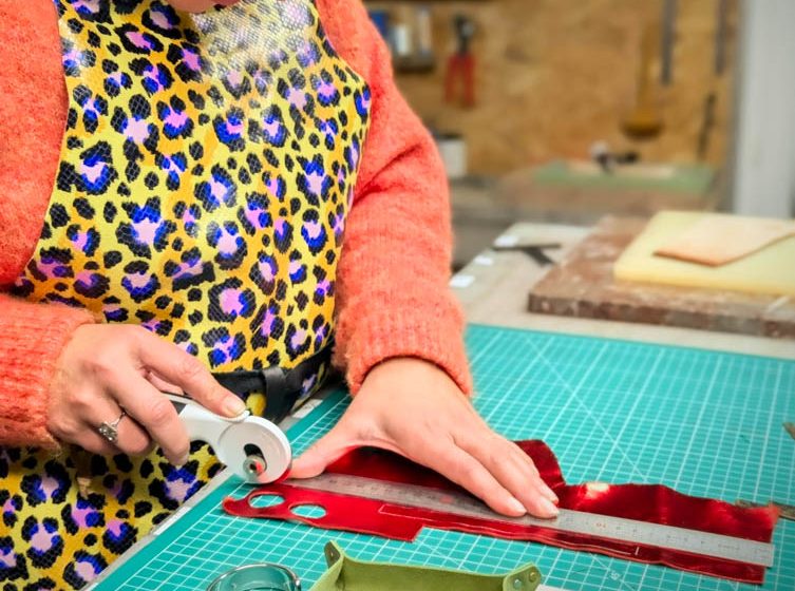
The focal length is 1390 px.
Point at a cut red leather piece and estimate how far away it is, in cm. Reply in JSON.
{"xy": [552, 475], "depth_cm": 86.5}
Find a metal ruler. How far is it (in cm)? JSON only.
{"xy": [560, 525], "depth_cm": 81.3}
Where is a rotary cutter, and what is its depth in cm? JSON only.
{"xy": [238, 440], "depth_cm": 82.3}
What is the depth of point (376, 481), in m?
0.862
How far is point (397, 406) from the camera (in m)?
0.892
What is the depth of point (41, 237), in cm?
79.3
